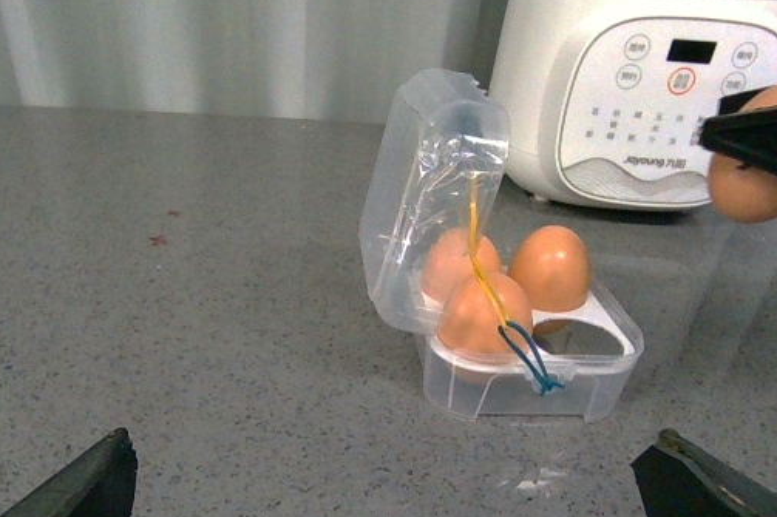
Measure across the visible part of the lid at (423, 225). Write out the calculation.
Real size ≈ 10.6 cm
Opposite edges: (396, 328), (464, 74)
Size in pixels = √((464 − 396)² + (328 − 74)²) = 263 px
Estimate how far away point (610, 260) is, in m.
0.442
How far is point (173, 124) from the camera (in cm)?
70.4
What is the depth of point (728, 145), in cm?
22.6
